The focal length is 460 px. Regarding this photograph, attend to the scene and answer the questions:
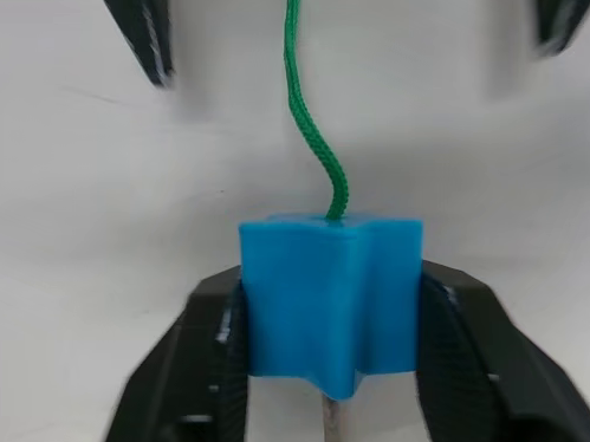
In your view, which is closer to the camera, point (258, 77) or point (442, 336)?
point (442, 336)

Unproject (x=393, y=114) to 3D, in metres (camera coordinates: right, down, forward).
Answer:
(0.021, -0.023, 0.101)

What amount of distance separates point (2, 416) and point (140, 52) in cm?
8.1

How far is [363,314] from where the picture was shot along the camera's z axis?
0.264 feet

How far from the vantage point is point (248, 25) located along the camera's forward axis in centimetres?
10.0

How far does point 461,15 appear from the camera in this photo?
10.4cm

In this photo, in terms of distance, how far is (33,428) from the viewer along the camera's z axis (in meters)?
0.095

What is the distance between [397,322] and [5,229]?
84 mm

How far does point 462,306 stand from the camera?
0.071 metres

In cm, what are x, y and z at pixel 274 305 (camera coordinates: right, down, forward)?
(-0.4, 1.5, 8.0)

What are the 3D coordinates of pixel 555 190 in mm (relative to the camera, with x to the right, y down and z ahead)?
(57, -7, 103)

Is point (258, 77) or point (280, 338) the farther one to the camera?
point (258, 77)

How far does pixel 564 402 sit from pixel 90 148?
98mm

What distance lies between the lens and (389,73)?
102 mm

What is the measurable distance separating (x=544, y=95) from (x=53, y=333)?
0.391 feet

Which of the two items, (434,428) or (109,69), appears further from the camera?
(109,69)

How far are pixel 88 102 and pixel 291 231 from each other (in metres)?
0.056

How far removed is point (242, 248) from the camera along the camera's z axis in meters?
0.081

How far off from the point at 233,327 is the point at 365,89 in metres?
0.059

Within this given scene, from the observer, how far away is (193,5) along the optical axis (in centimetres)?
10.0

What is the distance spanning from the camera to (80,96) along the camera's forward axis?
0.100 metres
